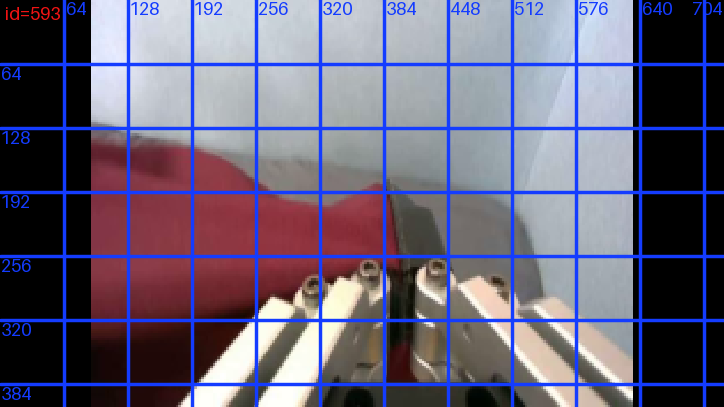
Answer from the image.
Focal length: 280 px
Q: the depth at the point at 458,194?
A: 57.3 centimeters from the camera.
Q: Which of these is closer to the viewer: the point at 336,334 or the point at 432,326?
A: The point at 336,334 is closer.
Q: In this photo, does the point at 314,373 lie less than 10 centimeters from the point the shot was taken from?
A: yes
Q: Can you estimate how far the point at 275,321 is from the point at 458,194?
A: approx 55.1 centimeters
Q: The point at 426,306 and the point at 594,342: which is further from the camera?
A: the point at 426,306
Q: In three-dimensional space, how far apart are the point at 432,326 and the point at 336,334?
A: About 4.0 centimeters, straight-line.
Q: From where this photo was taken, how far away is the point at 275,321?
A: Roughly 7.4 centimeters.
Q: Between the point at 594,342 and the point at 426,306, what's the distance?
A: Roughly 4.4 centimeters in a straight line.
